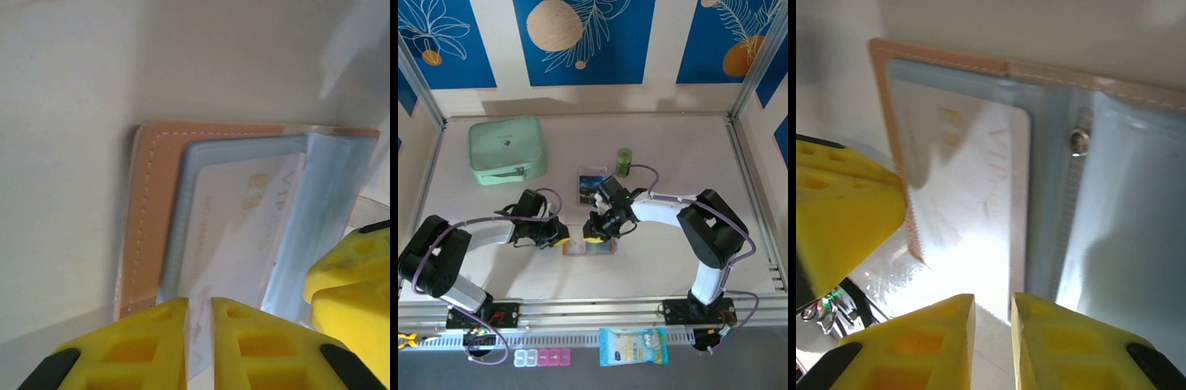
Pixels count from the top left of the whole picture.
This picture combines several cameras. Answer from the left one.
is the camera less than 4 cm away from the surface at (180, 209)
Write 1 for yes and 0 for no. 0
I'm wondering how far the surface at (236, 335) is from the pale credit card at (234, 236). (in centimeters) Roughly 4.5 cm in a straight line.
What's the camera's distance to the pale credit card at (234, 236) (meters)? About 0.110 m.
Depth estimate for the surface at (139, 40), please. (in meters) 0.066 m.
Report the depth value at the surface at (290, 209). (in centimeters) The camera is 13.8 cm from the surface at (290, 209).
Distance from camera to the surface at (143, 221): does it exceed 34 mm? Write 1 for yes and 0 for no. 1
